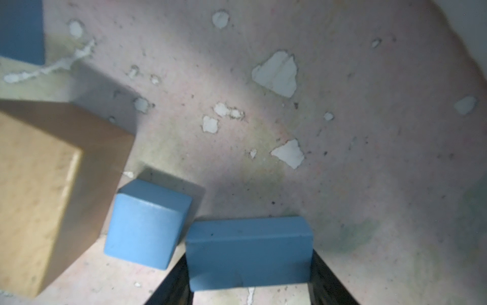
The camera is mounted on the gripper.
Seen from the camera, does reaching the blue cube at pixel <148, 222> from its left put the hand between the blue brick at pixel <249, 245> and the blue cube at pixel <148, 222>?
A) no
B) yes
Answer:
A
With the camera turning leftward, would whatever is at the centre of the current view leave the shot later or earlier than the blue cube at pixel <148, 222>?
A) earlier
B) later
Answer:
A
